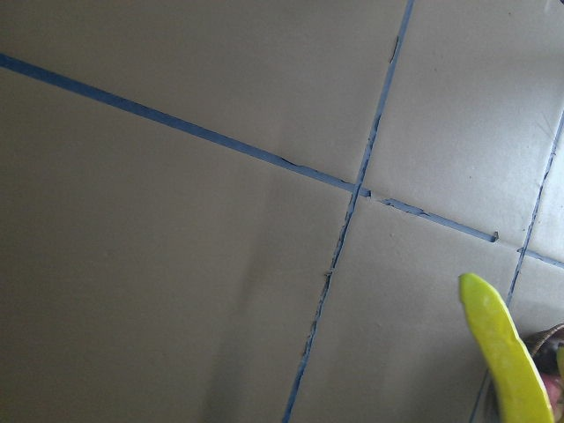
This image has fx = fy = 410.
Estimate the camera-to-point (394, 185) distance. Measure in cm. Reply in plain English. Point (394, 185) sits about 53.8cm away.
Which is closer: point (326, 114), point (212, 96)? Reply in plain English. I'd say point (212, 96).
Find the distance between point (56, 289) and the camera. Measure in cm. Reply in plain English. I'd estimate 36.1cm.
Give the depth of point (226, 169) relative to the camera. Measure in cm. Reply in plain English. It's roughly 42.2cm from the lens.
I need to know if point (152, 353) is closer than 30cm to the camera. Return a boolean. false
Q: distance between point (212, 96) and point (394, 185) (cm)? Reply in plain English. 26.6cm
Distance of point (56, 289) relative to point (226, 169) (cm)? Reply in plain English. About 19.1cm apart.
